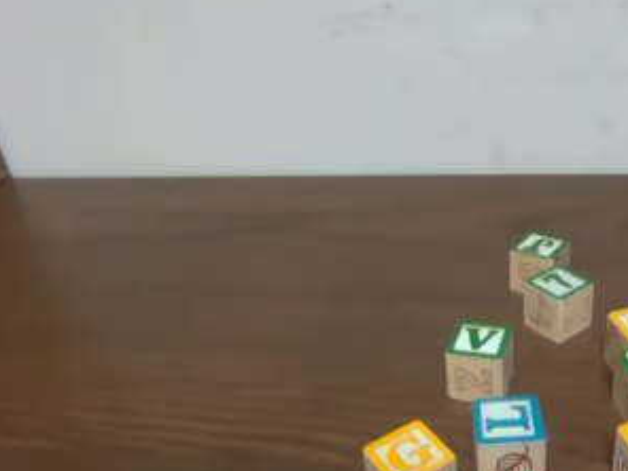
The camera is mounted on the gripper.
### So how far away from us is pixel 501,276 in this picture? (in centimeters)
45.2 cm

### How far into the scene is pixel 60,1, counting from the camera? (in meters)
0.658 m

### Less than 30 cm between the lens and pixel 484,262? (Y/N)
N

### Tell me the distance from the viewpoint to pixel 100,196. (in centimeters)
68.9 cm

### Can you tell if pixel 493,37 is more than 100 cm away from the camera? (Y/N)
N

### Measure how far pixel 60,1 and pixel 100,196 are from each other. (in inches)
6.7 in

